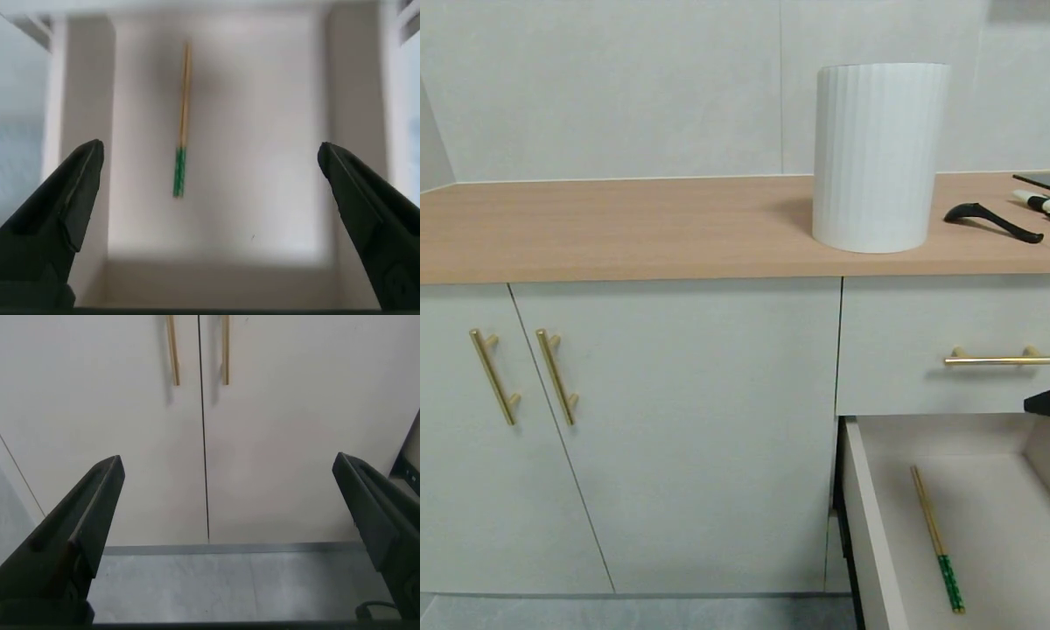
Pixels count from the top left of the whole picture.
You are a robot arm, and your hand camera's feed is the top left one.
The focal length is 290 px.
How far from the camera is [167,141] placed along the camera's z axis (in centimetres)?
41.9

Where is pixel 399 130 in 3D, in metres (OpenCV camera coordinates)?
(0.176, -0.025, 0.275)

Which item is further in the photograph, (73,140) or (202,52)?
(202,52)

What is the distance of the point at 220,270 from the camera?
0.39 meters

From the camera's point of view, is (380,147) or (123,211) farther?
(123,211)

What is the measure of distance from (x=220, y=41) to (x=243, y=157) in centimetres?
17.6

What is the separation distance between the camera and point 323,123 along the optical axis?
0.41 meters

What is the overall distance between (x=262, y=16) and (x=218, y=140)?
189 millimetres

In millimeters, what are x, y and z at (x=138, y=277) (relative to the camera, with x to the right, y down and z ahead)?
(-102, 171, 398)

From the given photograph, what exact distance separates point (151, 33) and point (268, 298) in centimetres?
41.3

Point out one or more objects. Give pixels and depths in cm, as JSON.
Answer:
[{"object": "chopsticks", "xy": [182, 123], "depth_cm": 42.0}]

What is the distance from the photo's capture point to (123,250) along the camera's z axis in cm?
40.2

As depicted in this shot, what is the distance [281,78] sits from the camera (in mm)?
414

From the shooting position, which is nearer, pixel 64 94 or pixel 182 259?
pixel 64 94

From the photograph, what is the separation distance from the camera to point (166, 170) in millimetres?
414

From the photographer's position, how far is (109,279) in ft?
1.30

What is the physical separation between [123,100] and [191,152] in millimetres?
130

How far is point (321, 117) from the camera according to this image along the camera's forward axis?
408mm
